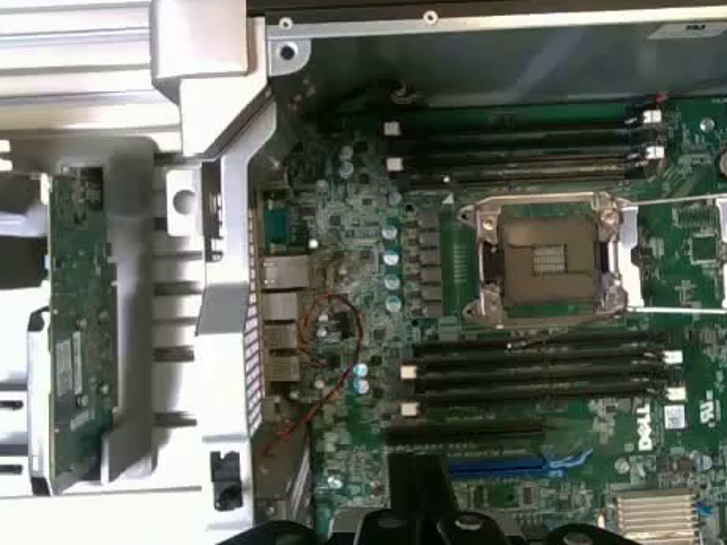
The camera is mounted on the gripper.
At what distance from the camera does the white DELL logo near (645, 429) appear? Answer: Close to 365 millimeters.
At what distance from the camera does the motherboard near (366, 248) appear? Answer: Close to 364 millimeters.
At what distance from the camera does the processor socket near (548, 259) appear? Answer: Close to 362 millimeters.
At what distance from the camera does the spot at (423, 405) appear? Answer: Close to 357 millimeters.
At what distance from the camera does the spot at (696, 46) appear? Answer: Close to 275 millimeters.
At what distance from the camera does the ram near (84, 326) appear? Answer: Close to 325 millimeters.
